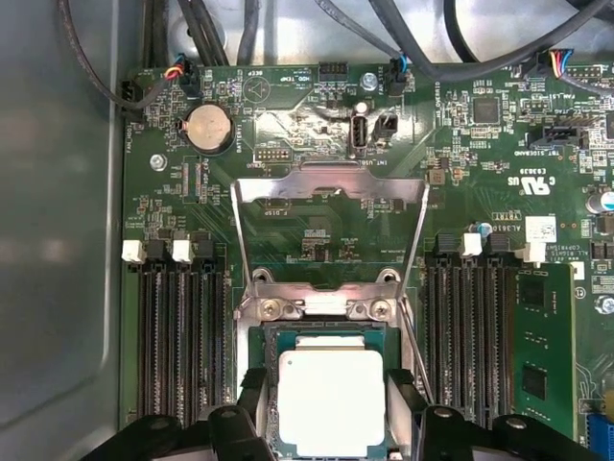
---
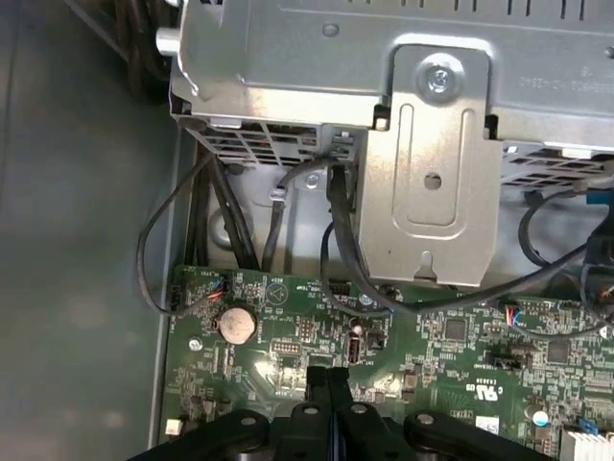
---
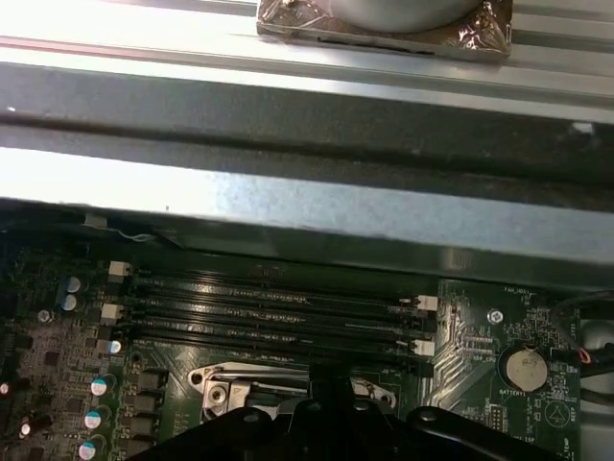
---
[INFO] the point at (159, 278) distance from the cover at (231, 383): 6.4 cm
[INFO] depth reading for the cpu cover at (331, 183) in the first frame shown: 16.7 cm
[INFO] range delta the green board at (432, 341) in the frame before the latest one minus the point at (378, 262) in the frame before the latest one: 8.0 cm
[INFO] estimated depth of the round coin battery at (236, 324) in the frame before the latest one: 21.1 cm
